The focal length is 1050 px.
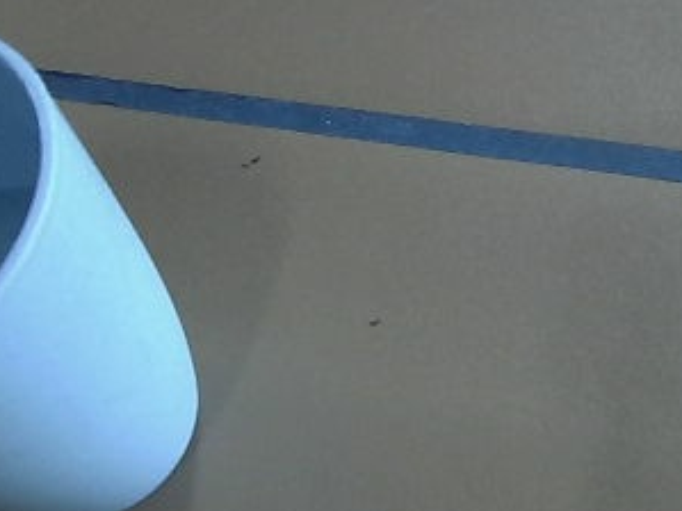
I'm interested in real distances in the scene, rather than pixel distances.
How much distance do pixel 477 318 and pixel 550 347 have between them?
0.80 inches

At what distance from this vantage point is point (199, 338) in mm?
282

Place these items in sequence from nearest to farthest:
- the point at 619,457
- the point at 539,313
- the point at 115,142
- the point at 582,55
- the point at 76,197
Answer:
the point at 76,197 → the point at 619,457 → the point at 539,313 → the point at 582,55 → the point at 115,142

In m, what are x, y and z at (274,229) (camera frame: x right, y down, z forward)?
(-0.018, -0.007, 0.293)

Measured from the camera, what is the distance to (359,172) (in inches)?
11.68

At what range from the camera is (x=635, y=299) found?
25.9cm

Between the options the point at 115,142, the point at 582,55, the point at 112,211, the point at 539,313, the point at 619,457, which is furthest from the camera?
the point at 115,142

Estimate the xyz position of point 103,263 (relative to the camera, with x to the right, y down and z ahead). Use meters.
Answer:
(-0.044, 0.002, 0.206)

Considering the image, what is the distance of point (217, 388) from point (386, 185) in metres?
0.07

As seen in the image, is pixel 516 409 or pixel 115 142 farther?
pixel 115 142

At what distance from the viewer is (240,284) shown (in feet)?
0.94

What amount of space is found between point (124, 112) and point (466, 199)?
0.11 meters

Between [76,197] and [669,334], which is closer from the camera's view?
[76,197]

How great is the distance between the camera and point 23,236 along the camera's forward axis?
177mm

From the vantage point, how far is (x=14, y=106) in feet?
0.70

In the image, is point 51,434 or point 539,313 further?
point 539,313

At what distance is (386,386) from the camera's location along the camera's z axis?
263 mm

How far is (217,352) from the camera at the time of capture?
279 mm

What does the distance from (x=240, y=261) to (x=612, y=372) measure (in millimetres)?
105

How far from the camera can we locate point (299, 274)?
285 mm

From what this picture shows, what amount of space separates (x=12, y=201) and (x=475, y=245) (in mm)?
113

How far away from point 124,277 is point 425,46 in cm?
13.5

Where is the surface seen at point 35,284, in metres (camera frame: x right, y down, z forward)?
(-0.050, 0.005, 0.180)
